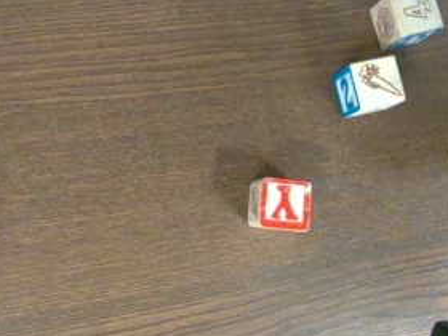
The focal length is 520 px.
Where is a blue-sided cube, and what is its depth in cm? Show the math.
Location: (368, 85)
Edges: (361, 60), (374, 110)
Size in pixels = √((374 - 361)² + (110 - 60)²) = 52 px
Real size ≈ 3.2 cm
Distance from the camera = focal length · real size / size in pixels = 520 · 3.2 / 52 = 32.0 cm
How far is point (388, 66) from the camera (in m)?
0.325
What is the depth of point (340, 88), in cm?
34.3
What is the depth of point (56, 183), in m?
0.334
